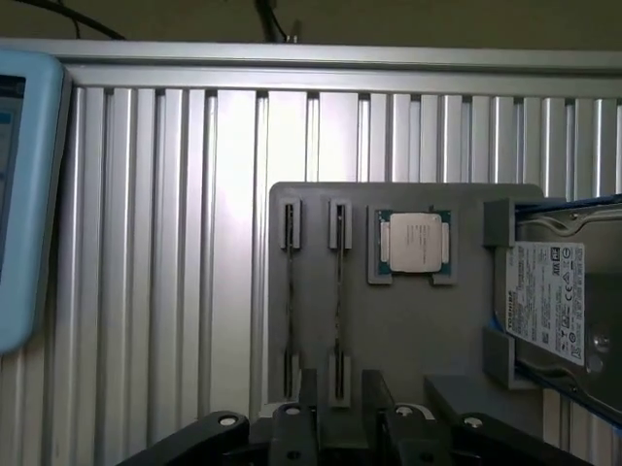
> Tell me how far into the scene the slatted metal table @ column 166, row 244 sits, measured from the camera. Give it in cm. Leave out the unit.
29.5
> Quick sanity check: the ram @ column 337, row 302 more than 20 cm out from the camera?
Yep
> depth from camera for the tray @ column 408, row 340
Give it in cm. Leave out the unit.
28.6
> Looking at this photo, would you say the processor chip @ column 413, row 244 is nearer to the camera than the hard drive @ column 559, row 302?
Nope
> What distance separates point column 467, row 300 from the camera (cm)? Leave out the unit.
28.6
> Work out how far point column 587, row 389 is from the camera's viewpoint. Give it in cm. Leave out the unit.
18.5
